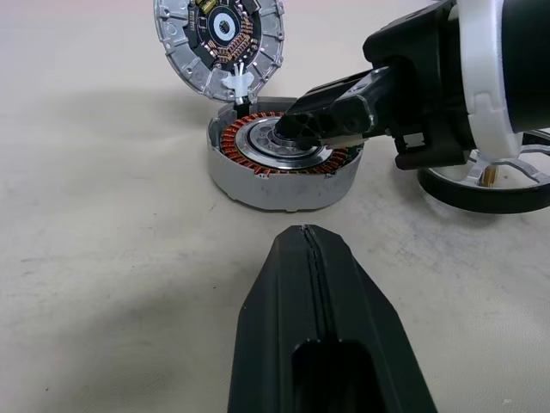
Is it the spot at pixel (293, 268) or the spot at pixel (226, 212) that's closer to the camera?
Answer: The spot at pixel (293, 268)
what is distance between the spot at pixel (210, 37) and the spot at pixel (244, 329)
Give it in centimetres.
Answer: 19.5 cm
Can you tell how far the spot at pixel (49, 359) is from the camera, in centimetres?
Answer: 12.2 cm
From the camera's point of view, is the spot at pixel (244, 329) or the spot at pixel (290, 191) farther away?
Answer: The spot at pixel (290, 191)
